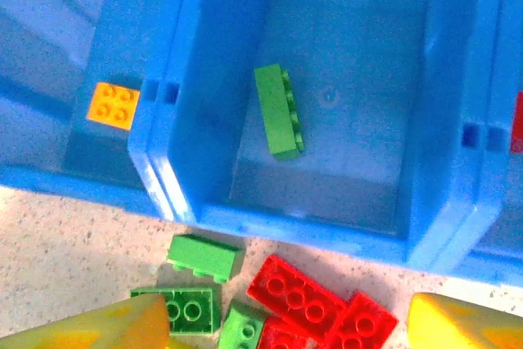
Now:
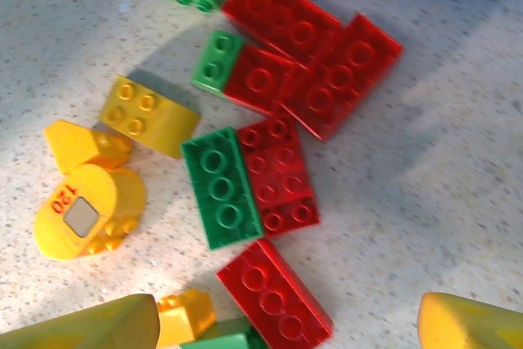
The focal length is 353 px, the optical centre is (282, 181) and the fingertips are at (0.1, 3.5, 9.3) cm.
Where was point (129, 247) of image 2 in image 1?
out of view
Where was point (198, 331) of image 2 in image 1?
out of view
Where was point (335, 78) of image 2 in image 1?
[349, 346]
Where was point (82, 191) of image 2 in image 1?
out of view
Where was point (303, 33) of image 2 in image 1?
[316, 311]
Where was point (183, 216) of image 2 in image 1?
out of view
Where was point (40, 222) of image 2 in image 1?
out of view
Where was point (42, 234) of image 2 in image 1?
out of view
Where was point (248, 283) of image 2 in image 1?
out of view
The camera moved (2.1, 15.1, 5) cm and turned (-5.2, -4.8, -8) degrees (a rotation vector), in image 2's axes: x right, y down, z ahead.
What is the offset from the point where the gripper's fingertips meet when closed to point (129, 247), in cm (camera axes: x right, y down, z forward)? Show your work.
Same point in image 1: out of view, so can't triangulate
Depth by eye ≈ 23.0 cm
Right of the camera = (x - centre x) * depth / focal length = (129 - 282) * 23.0 / 353 = -10.0 cm
Down from the camera = (y - centre y) * depth / focal length = (247 - 181) * 23.0 / 353 = 4.3 cm
From the fingertips = (right, down, depth) - fingertips = (-10.0, 4.3, 23.0) - (0.1, 3.5, 9.3) = (-10.1, 0.8, 13.7) cm
Would the fingertips close on that exact spot? no
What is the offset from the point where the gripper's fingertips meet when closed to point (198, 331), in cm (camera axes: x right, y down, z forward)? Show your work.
Same point in image 1: out of view, so can't triangulate
Depth by eye ≈ 19.1 cm
Right of the camera = (x - centre x) * depth / focal length = (198 - 282) * 19.1 / 353 = -4.5 cm
Down from the camera = (y - centre y) * depth / focal length = (331 - 181) * 19.1 / 353 = 8.1 cm
From the fingertips = (right, down, depth) - fingertips = (-4.5, 8.1, 19.1) - (0.1, 3.5, 9.3) = (-4.6, 4.6, 9.8) cm
Would the fingertips close on that exact spot? no
